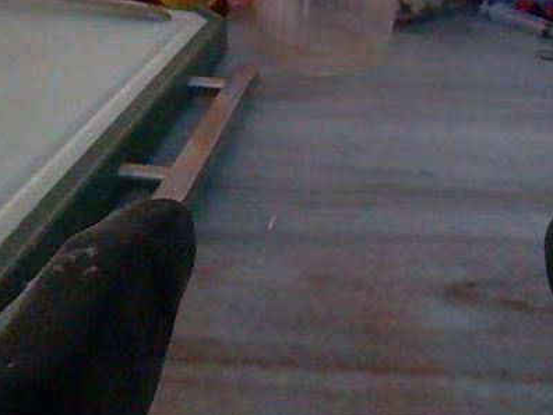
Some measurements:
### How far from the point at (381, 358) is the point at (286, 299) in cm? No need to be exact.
4

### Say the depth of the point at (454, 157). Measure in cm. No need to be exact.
27

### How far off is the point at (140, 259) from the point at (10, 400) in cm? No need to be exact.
3

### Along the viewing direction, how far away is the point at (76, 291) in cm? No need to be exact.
7

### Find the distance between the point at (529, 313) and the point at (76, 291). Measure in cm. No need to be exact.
16

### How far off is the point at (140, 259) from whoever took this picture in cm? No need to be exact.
8

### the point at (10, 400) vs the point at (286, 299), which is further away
point at (286, 299)

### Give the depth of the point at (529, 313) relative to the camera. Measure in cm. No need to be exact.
18

